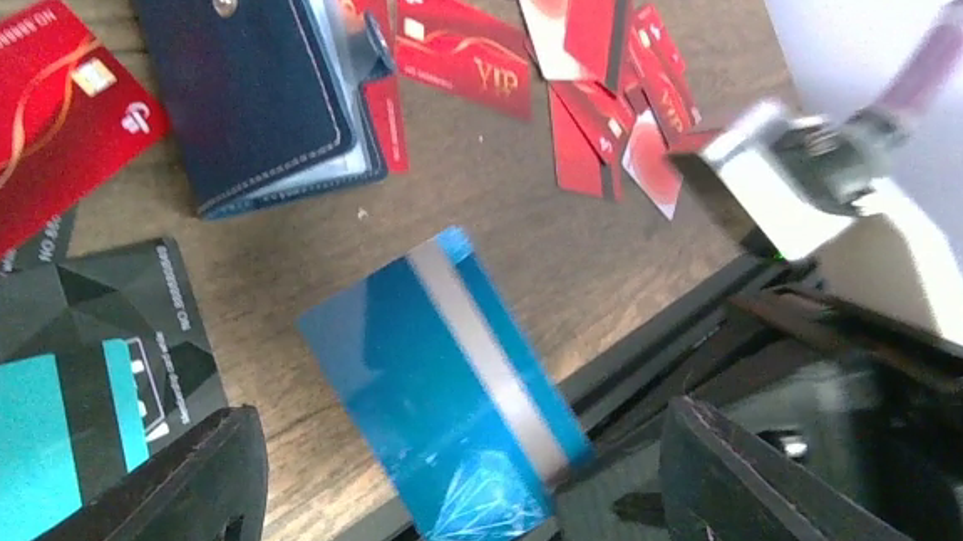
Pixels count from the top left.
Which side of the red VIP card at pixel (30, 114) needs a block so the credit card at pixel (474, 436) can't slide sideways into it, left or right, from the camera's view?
Right.
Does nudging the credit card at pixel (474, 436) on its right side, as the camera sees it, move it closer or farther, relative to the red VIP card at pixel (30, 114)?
Closer.
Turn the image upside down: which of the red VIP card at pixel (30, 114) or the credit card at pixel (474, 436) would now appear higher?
The credit card.
